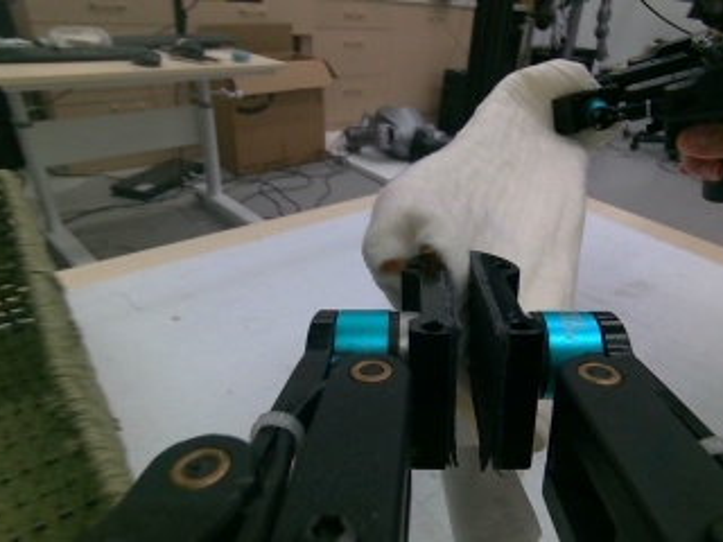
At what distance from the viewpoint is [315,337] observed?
8.8 cm

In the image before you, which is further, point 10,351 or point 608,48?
point 608,48

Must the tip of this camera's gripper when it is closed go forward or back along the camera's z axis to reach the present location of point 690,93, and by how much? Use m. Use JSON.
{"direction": "forward", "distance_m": 0.152}

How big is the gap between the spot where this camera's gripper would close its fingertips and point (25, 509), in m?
0.261

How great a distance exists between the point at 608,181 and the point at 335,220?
106.75 inches

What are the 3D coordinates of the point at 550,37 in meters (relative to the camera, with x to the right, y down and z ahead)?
(1.545, -1.916, 3.870)

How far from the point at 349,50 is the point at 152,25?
1151 millimetres

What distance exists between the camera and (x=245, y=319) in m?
0.410

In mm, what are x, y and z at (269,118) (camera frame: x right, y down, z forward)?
(-445, -753, 2471)

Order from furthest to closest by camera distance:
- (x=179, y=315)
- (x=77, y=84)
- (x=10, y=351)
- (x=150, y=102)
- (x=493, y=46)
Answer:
(x=150, y=102) → (x=493, y=46) → (x=77, y=84) → (x=179, y=315) → (x=10, y=351)

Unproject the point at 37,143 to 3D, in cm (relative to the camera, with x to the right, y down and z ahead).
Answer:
(-103.8, -41.1, 167.2)

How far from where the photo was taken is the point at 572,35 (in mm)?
3638

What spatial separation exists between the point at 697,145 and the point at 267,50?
267.3 cm

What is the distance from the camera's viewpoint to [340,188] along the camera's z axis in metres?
2.443

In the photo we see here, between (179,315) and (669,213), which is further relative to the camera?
(669,213)

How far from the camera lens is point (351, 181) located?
98.69 inches

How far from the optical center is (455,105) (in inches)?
126.23

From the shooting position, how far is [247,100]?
2.359 metres

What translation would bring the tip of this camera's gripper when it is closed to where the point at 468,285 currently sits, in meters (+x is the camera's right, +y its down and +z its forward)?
(0.006, -0.004, 0.005)

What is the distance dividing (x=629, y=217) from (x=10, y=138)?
264.6cm

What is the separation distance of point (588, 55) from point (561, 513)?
15.105ft

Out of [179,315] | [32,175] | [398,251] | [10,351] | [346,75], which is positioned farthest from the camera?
[346,75]

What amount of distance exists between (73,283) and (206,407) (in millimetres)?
237

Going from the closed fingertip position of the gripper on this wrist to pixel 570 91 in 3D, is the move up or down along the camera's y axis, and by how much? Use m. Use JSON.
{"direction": "up", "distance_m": 0.121}

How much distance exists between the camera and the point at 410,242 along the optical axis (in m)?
0.137

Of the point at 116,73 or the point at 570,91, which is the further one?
the point at 116,73

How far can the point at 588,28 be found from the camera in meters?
3.890
